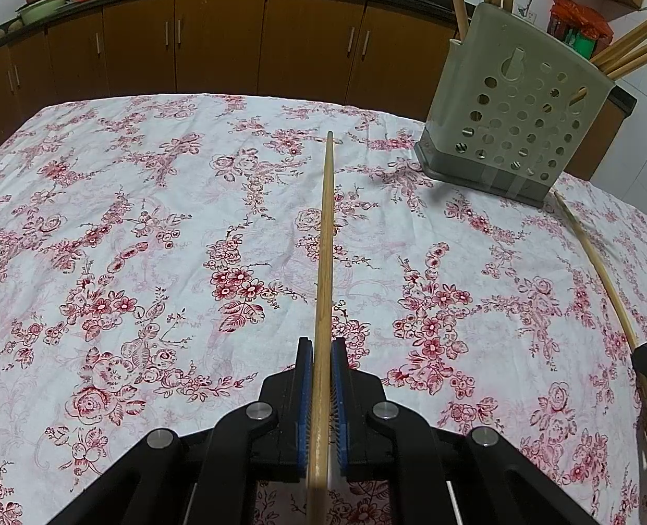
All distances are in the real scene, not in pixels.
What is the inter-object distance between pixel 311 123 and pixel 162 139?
0.129 metres

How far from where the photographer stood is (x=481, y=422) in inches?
4.70

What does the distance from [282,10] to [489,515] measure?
1.382 meters

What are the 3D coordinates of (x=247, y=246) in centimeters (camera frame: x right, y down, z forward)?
(-3.9, -0.9, 16.5)

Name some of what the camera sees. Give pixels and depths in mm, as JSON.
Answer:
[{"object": "long wooden chopstick", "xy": [326, 242], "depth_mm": 165}, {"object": "floral tablecloth", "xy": [114, 242], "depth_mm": 151}, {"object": "pale green perforated utensil holder", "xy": [515, 106], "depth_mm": 184}]

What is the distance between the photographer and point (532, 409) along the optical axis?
0.125 metres

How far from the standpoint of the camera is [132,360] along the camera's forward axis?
4.49 inches

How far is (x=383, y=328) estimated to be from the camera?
14.6 centimetres

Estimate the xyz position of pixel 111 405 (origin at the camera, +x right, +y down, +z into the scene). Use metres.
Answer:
(-0.085, 0.057, 0.099)

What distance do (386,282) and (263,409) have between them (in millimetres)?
103

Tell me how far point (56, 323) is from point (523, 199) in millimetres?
347

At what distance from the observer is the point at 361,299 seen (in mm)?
154

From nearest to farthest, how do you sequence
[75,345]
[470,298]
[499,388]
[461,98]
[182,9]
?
[75,345] < [499,388] < [470,298] < [461,98] < [182,9]

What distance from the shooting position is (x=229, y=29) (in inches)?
39.47

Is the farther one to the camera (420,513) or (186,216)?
(186,216)

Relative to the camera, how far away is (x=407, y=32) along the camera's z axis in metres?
1.009

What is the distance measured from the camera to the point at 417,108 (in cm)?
127.7

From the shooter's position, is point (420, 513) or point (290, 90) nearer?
point (420, 513)
